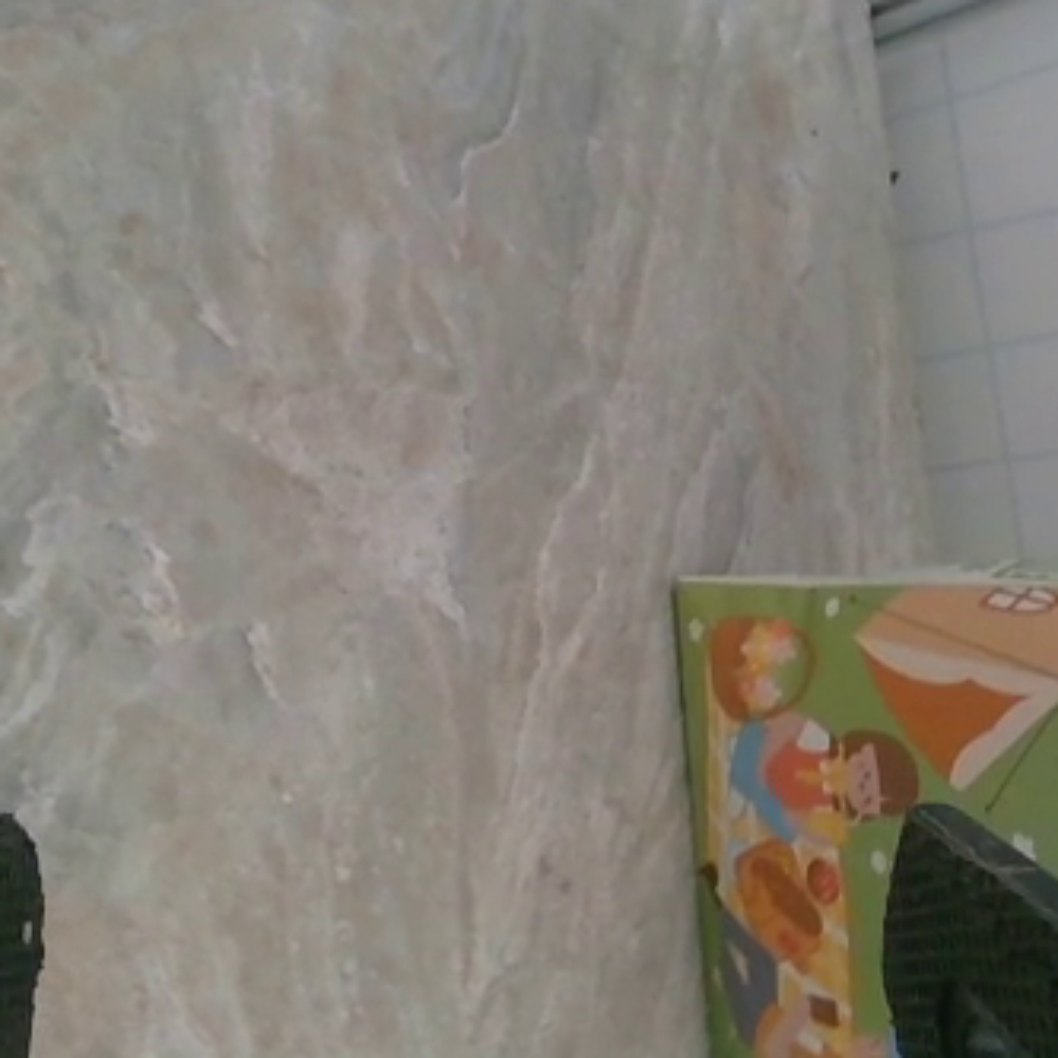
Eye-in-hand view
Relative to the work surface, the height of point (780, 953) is 4 centimeters.
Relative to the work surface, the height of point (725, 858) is 2 centimeters.
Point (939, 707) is 11 centimeters above the work surface.
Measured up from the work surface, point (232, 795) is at 0 centimeters.
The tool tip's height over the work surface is 20 centimeters.
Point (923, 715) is 10 centimeters above the work surface.
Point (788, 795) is 5 centimeters above the work surface.
